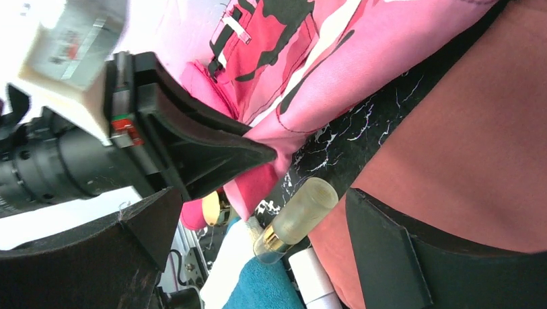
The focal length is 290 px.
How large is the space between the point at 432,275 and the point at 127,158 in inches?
6.11

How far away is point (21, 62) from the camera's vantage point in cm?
11.6

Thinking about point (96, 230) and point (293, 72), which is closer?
point (96, 230)

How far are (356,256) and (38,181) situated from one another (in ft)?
0.602

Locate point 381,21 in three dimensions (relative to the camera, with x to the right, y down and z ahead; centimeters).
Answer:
(6.0, -7.4, 16.0)

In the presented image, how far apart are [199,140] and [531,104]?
18.6 cm

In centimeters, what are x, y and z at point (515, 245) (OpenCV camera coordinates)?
(13.2, 5.0, 15.5)

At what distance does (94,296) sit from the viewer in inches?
3.07

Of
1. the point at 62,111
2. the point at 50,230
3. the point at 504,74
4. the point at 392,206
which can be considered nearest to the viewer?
the point at 62,111

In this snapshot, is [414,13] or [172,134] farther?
[172,134]

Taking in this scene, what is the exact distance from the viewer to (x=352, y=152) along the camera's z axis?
0.272 metres

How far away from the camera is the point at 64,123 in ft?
0.575

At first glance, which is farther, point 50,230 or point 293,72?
point 50,230

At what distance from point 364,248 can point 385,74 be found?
106mm

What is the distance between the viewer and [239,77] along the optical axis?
0.366m

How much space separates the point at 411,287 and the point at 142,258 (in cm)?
9.0

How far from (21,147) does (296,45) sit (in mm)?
230

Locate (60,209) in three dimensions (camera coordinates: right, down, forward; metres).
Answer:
(-0.474, 0.124, 0.646)

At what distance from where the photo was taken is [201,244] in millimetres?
531

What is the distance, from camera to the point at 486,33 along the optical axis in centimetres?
17.2

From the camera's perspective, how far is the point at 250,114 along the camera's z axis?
32.4 centimetres

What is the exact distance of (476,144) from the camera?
17.0 centimetres

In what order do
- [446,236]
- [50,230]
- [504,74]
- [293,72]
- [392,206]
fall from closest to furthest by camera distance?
[446,236]
[504,74]
[392,206]
[293,72]
[50,230]
